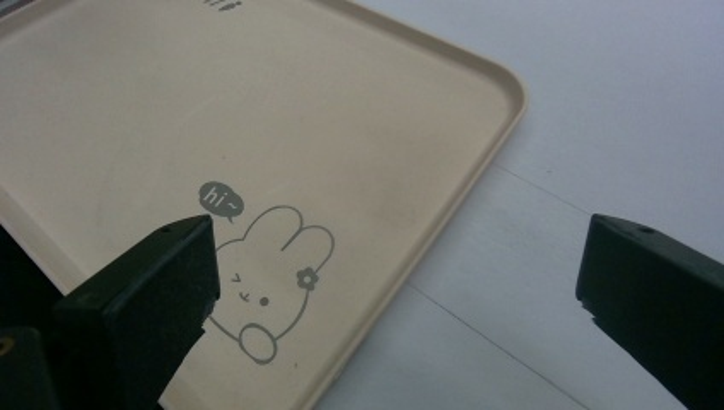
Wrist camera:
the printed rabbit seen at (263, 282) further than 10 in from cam no
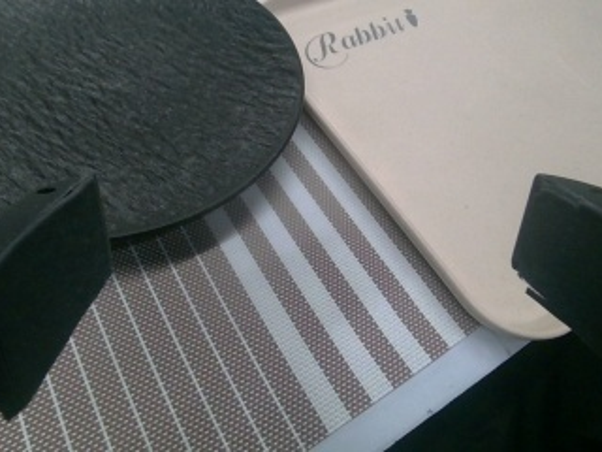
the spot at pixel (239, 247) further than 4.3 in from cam yes
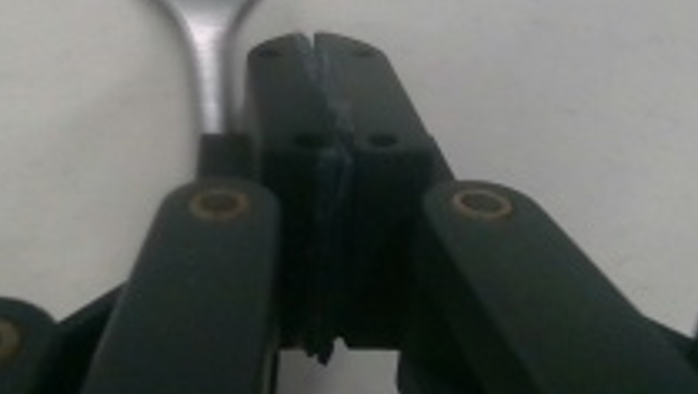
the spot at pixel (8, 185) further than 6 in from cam no
